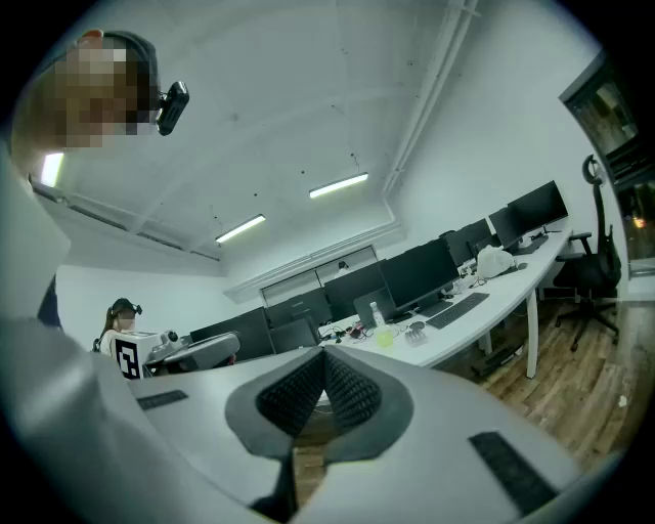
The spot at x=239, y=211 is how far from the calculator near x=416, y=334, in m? Roughly 3.70 m.
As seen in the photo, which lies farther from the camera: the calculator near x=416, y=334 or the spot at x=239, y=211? The spot at x=239, y=211.
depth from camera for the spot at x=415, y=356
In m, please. Roughly 0.56 m.
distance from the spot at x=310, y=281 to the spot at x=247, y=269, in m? Roughly 1.78 m.
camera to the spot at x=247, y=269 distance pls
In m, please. Roughly 3.93 m.
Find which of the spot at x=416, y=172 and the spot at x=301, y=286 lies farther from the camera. The spot at x=301, y=286.
